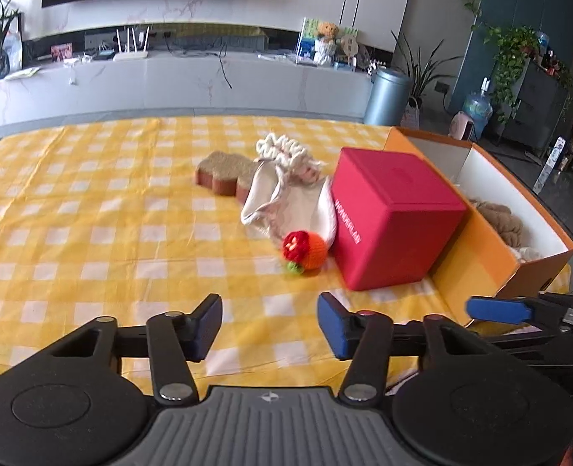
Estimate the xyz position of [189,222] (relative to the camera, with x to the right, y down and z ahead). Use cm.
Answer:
(-11.7, -1.2, 36.7)

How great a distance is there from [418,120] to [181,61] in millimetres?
1565

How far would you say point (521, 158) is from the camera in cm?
237.3

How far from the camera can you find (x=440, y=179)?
332 mm

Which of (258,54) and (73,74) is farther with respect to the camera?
(258,54)

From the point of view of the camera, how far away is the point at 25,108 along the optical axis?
1.23 metres

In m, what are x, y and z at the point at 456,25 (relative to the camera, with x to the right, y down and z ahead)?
(1.382, -1.626, 1.811)

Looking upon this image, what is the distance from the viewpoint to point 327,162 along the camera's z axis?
0.54 meters

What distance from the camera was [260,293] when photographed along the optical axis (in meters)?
0.31

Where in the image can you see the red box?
(394,227)

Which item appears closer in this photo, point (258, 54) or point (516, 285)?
point (516, 285)

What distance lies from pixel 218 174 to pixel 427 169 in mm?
265

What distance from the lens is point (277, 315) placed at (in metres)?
0.30

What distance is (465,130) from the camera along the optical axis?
1.99 metres

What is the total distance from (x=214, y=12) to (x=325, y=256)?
1783mm

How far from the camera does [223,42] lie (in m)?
1.62

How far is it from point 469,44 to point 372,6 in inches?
39.52

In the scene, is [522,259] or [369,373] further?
[522,259]
